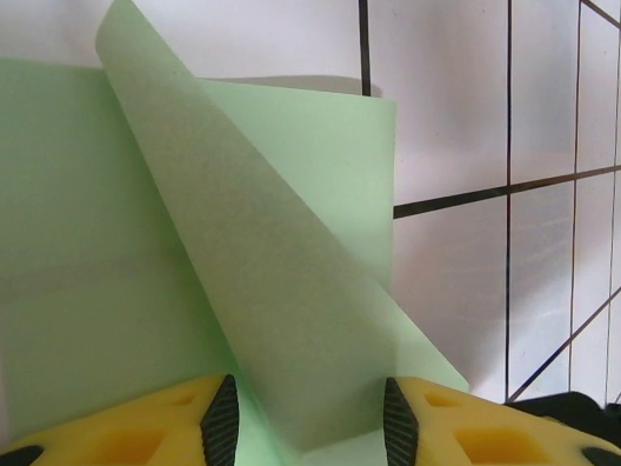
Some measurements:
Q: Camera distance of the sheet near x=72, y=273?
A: 75 millimetres
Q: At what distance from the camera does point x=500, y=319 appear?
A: 206 millimetres
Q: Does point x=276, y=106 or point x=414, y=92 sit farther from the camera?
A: Point x=414, y=92
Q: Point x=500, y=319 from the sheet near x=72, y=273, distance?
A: 182 millimetres
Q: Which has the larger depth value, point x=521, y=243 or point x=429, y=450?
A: Point x=521, y=243
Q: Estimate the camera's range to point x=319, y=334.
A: 92 millimetres
